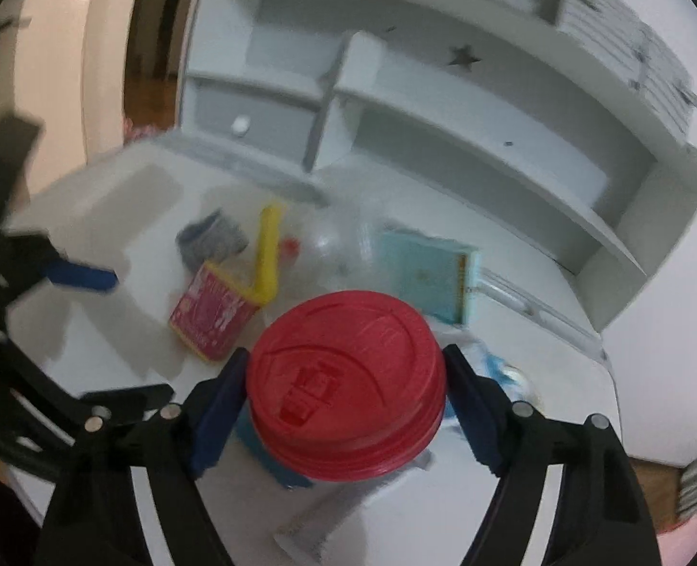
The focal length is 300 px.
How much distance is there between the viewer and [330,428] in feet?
0.260

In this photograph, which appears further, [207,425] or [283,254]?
[283,254]

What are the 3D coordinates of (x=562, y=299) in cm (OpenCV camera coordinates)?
(31.7, 2.7, 35.2)

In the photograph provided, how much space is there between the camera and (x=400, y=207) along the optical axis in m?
0.372

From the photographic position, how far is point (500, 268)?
0.349m

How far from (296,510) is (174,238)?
0.755 ft

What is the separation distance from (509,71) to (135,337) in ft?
1.722

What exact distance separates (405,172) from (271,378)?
0.436 m

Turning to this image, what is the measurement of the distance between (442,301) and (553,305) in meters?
0.264

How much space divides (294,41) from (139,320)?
1.567 ft

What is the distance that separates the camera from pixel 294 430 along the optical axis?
0.262ft

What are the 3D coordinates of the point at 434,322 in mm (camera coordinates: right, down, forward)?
(56, 26, 185)

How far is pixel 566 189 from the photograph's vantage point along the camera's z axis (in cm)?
34.6

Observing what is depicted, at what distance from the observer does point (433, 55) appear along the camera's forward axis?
0.321 m

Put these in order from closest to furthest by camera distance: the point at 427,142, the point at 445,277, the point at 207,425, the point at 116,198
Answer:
1. the point at 207,425
2. the point at 445,277
3. the point at 116,198
4. the point at 427,142

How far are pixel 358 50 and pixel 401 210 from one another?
8.39 inches

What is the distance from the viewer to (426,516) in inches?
5.23

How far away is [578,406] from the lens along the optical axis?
22.1 cm

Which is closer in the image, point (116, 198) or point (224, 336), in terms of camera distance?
point (224, 336)

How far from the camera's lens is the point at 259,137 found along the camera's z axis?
366 millimetres

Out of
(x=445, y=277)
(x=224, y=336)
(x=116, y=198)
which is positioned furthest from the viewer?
(x=116, y=198)

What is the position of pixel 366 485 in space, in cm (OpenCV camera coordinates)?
(1.0, 11.7, 14.1)

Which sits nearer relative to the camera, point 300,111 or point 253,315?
point 253,315
